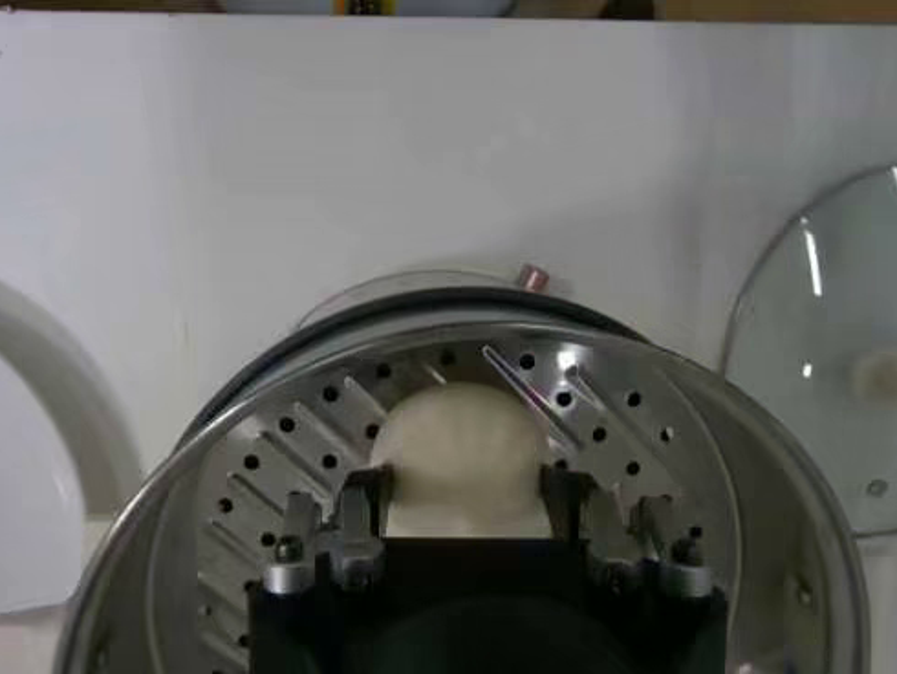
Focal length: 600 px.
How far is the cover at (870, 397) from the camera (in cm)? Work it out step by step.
Actual size ~ 27.8 cm
Opposite edges: (870, 171), (870, 535)
Size in pixels = 535 - 171 = 364 px
Distance = focal length * actual size / size in pixels = 600 * 27.8 / 364 = 45.8 cm
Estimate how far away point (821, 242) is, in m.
0.416
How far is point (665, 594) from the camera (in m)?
0.146
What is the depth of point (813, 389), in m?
0.436
